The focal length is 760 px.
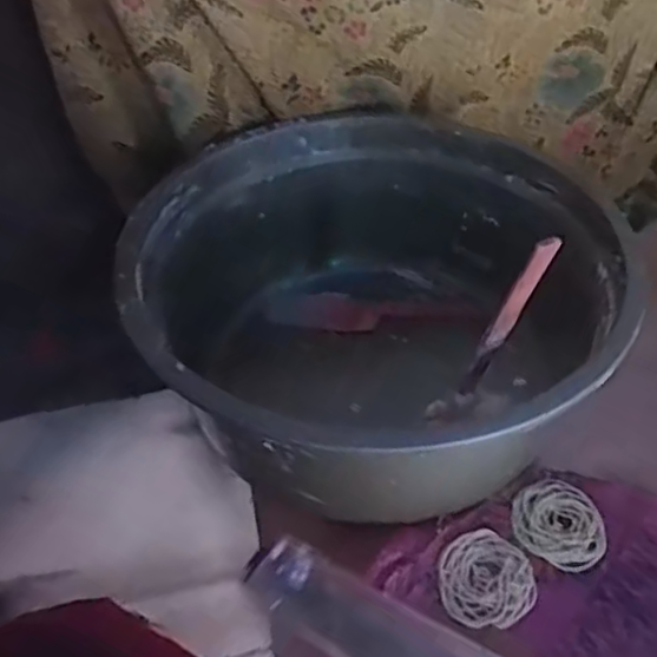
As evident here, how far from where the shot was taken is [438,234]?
0.831 meters

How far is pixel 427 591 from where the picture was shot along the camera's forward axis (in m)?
0.581

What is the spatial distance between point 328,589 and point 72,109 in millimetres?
597

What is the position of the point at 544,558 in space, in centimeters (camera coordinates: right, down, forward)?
(17.2, 18.2, 59.8)

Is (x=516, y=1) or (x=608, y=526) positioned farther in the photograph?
(x=516, y=1)

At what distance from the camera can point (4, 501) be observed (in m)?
1.067

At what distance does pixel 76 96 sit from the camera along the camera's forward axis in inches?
27.81

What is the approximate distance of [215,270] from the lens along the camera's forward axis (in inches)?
29.52

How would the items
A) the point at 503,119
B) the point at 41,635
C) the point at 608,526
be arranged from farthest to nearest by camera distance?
1. the point at 41,635
2. the point at 503,119
3. the point at 608,526

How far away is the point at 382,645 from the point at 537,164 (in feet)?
1.827

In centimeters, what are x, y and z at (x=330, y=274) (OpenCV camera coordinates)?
(0.4, -6.0, 82.7)

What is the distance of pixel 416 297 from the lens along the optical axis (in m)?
0.831

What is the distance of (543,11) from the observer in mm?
747

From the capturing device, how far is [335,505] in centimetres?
57.6

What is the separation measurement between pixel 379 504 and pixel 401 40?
17.51 inches

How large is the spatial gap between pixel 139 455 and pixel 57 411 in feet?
0.460

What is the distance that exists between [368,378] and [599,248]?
0.255 metres

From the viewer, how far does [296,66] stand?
28.66 inches

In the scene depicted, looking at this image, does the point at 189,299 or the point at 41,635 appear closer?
the point at 189,299

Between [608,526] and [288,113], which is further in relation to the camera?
[288,113]

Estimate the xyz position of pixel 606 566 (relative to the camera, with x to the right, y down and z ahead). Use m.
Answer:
(0.221, 0.187, 0.593)

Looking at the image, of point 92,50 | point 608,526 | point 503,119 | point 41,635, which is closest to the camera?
point 608,526

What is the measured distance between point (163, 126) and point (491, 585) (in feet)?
1.686
